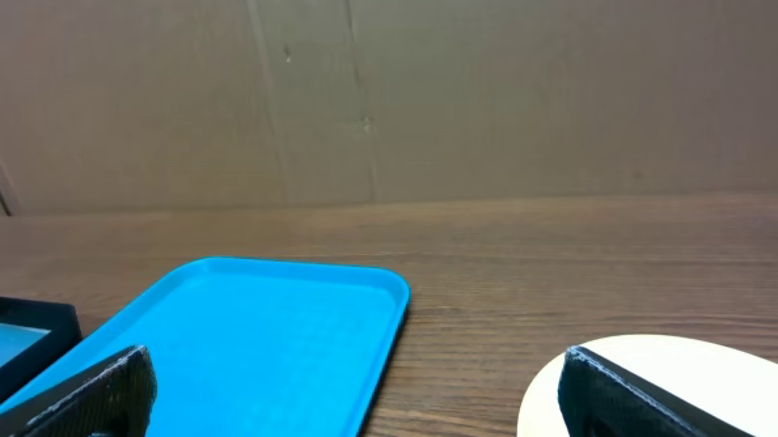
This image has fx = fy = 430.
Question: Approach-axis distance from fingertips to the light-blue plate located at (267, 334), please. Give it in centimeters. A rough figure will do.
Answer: About 24 cm, forward only.

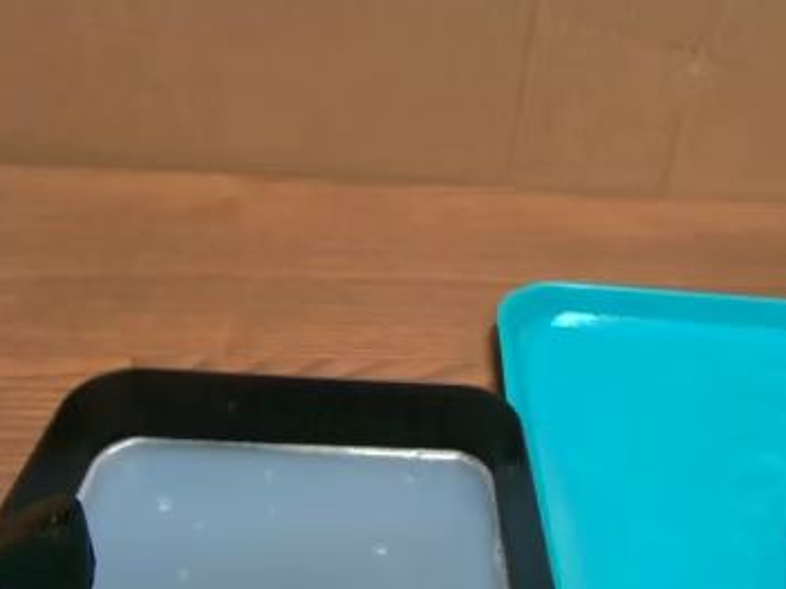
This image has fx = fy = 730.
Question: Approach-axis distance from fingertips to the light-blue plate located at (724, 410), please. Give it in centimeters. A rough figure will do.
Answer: About 25 cm, forward only.

